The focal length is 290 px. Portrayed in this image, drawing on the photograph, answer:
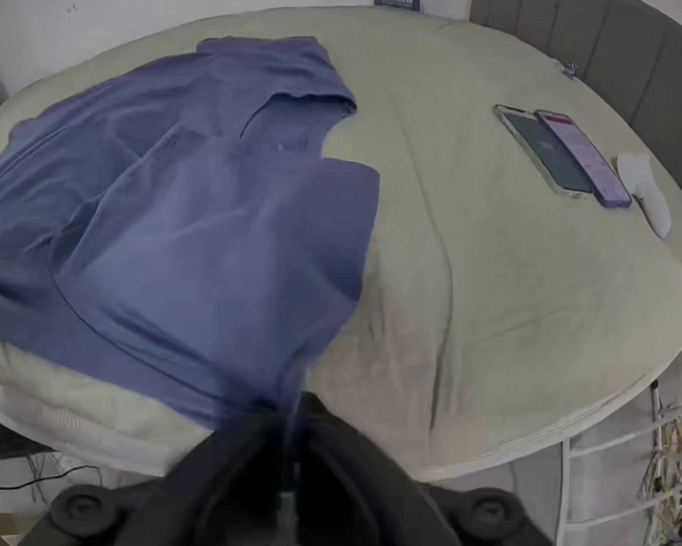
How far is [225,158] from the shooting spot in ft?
0.604

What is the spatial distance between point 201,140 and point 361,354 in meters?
0.200

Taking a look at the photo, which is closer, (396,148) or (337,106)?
(396,148)

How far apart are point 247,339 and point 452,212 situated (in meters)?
0.157

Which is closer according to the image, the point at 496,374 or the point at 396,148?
the point at 496,374

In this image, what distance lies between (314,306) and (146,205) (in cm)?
13.4

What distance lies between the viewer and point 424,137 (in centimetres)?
23.4

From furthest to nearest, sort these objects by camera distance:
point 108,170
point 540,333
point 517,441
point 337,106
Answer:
point 337,106 > point 108,170 > point 540,333 > point 517,441

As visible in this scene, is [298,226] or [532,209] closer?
[298,226]

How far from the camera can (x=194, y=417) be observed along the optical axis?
124 millimetres

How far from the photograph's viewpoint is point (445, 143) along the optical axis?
232mm

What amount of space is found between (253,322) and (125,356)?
0.271 ft

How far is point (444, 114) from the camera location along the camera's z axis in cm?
25.9

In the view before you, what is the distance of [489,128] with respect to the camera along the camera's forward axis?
0.837 feet

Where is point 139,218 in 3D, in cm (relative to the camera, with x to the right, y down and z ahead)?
(-13.2, -3.7, 15.4)

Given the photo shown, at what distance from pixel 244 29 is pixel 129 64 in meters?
0.270

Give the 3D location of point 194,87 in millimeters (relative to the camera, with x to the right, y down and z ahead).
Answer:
(-159, -215, 251)

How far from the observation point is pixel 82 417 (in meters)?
0.108

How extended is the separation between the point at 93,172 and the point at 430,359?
309mm

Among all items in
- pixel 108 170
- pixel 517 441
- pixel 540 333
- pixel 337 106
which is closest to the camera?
pixel 517 441

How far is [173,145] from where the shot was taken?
0.189 meters

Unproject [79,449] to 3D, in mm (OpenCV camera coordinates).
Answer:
(-152, 111, 100)

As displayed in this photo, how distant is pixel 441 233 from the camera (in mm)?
182
